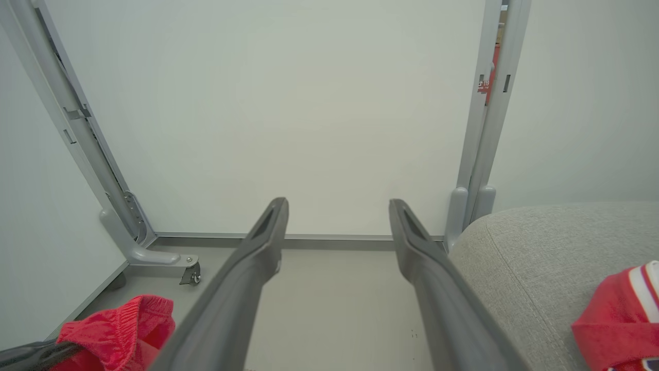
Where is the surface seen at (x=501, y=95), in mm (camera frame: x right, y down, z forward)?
(366, -188, 528)

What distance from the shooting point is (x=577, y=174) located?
58.8 cm

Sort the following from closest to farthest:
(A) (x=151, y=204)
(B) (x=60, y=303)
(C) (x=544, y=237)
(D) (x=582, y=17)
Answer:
(C) (x=544, y=237) < (D) (x=582, y=17) < (B) (x=60, y=303) < (A) (x=151, y=204)

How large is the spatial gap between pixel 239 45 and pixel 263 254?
58.0 cm

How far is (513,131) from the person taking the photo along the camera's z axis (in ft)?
1.84

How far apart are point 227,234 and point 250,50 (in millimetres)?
542

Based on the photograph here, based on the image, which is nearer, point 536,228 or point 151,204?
point 536,228

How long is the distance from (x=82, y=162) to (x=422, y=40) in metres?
0.83

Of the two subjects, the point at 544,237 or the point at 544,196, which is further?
the point at 544,196

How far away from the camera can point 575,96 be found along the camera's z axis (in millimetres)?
507

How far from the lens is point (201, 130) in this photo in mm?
641

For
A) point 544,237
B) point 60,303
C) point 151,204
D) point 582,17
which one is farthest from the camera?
point 151,204

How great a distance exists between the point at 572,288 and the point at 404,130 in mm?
418

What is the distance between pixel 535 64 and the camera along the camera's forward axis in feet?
1.61

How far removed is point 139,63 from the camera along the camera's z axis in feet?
1.89

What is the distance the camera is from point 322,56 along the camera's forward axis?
1.738 feet

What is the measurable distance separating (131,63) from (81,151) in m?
0.25

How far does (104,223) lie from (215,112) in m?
0.42

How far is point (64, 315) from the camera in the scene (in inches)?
21.56

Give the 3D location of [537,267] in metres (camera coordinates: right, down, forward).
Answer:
(0.236, 0.095, 0.280)

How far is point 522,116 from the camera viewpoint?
54.3 cm

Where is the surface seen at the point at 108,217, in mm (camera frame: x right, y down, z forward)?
(-580, 88, 647)

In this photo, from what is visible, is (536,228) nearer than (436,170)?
Yes
